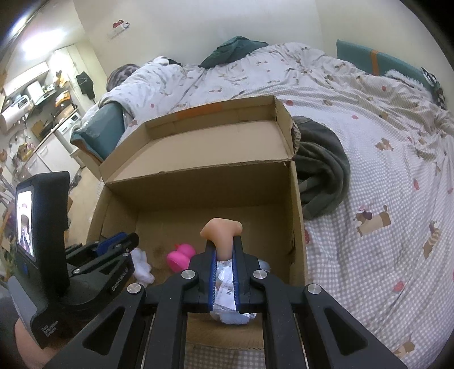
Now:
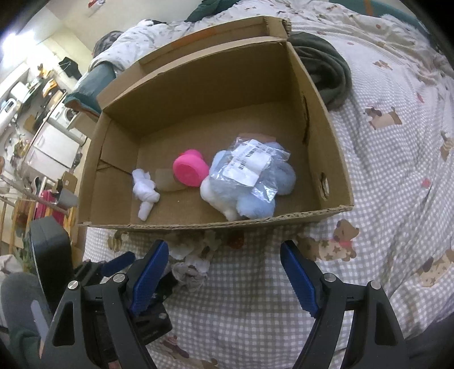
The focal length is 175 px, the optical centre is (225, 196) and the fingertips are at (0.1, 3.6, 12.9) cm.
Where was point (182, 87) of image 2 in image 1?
[182, 186]
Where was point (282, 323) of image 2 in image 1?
out of view
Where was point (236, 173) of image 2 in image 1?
[224, 300]
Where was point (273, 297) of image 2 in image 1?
out of view
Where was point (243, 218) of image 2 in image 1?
[223, 325]
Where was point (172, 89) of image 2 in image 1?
[173, 186]
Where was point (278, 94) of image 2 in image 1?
[274, 199]
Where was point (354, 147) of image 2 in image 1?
[337, 253]
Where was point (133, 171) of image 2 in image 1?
[132, 251]
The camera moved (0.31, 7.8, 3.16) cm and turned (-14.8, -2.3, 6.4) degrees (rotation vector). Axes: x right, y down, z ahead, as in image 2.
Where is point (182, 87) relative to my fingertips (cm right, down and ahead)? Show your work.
Same point in image 1: (182, 186)
Lens distortion: too large to triangulate
Depth by eye ≈ 19.6 cm
Right of the camera ≈ -5.7 cm
Down from the camera ≈ -14.6 cm
From the fingertips = (right, down, depth) - fingertips = (-5.7, -14.6, 19.6) - (0.1, 3.6, 12.9) = (-5.8, -18.2, 6.7) cm
Between the fingers? no
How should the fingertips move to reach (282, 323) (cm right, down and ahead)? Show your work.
Same point in image 1: out of view, so can't triangulate
Depth by eye ≈ 12.2 cm
Right of the camera ≈ 5.2 cm
Down from the camera ≈ 11.5 cm
From the fingertips = (right, down, depth) - fingertips = (5.2, 11.5, 12.2) - (0.1, 3.6, 12.9) = (5.1, 7.9, -0.7) cm
Between the fingers? no
